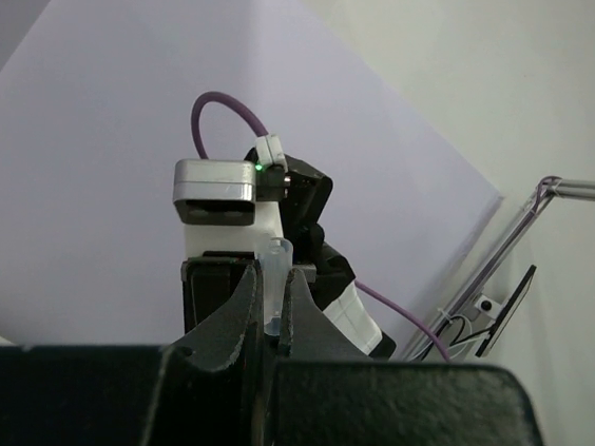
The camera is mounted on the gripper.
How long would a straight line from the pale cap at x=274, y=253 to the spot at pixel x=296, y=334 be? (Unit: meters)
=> 0.058 m
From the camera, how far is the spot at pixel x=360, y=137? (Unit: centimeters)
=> 90.6 cm
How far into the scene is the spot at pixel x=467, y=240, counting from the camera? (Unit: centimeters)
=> 101.3 cm
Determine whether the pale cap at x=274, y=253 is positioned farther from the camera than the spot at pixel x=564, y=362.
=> no
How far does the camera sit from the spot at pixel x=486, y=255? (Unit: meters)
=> 0.966 m
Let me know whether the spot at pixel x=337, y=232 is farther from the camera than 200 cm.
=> no
